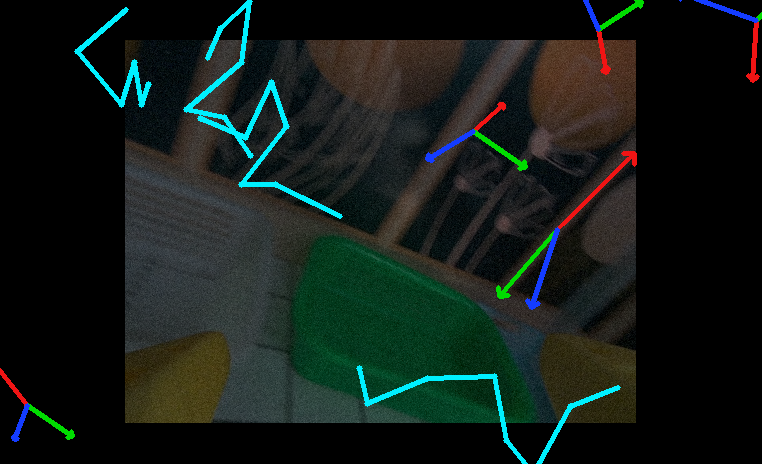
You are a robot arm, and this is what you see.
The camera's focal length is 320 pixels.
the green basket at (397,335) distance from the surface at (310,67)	45.2 centimetres.
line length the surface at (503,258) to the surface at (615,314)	35.2 centimetres.
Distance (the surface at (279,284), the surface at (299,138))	23.8 centimetres.
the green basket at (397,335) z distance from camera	56.7 centimetres.
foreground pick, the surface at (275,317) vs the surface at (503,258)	The surface at (275,317).
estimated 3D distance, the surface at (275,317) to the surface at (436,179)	35.1 centimetres.
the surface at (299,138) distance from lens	47.9 centimetres.
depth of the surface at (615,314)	78.3 centimetres.
